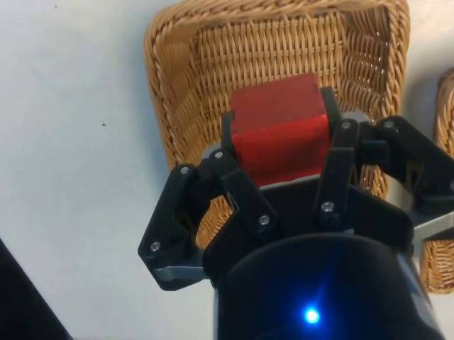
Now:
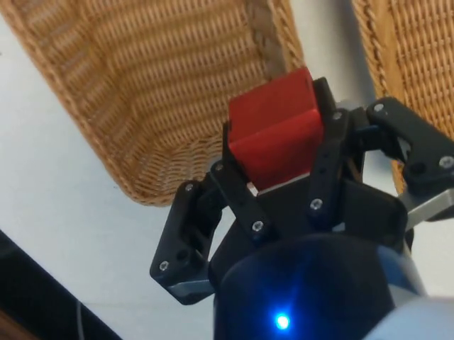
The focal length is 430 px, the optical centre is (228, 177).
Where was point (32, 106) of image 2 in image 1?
[116, 171]
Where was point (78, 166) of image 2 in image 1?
[135, 226]
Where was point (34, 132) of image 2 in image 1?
[107, 193]
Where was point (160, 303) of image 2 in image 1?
out of view
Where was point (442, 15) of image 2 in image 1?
out of view
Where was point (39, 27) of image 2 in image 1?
[180, 123]
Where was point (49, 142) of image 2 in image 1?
[117, 202]
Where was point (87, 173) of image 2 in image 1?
[141, 232]
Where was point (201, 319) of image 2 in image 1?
out of view
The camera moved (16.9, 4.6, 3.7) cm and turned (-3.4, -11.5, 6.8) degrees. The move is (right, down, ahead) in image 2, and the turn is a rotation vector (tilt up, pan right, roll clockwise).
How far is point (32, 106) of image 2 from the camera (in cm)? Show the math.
In image 1: (116, 171)
Lens distortion: small
Corrected for the turn = (116, 171) rotated by (3.4, 11.5, -6.8) degrees = (203, 154)
Shift in x = 203 - 32 = 171 px
Pixels from centre = 203 - 228 = -25 px
Depth = (focal length * move right - pixels from centre * move ahead) / shift = (430 * 16.9 - (-25) * 3.7) / 171 = (7267 - (-92.5)) / 171 = 7359.5 / 171 = 43.0 cm
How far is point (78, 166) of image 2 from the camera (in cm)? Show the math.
In image 1: (135, 226)
Lens distortion: small
Corrected for the turn = (135, 226) rotated by (3.4, 11.5, -6.8) degrees = (228, 205)
Shift in x = 228 - 78 = 150 px
Pixels from centre = 228 - 228 = 0 px
Depth = (focal length * move right - pixels from centre * move ahead) / shift = (430 * 16.9 - 0 * 3.7) / 150 = (7267 - 0) / 150 = 7267 / 150 = 48.4 cm
